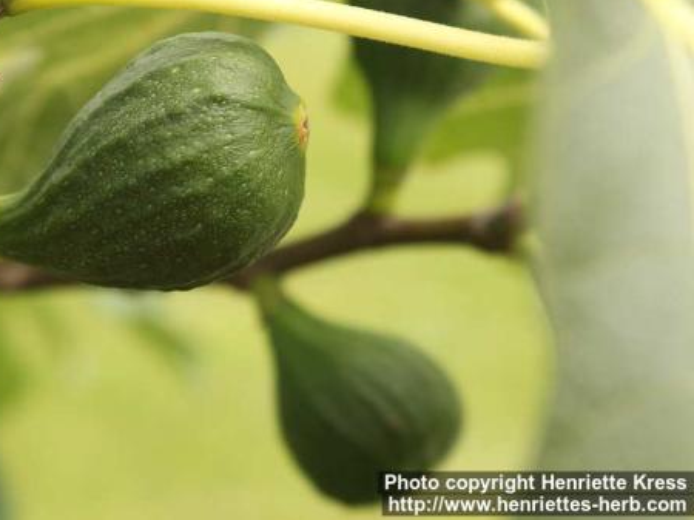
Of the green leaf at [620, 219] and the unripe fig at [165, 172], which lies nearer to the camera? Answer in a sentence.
The green leaf is closest.
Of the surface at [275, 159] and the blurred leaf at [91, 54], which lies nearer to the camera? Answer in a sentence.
The surface at [275, 159] is closest.
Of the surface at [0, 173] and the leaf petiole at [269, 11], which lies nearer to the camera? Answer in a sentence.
The leaf petiole at [269, 11] is closest.
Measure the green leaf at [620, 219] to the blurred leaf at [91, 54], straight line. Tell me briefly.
Close to 6.1 inches.
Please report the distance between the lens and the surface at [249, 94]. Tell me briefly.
Maybe 10.2 inches.
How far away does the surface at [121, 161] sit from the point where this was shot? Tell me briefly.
10.2 inches, roughly.
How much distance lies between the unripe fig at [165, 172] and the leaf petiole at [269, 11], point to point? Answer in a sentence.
It's about 1.0 inches.
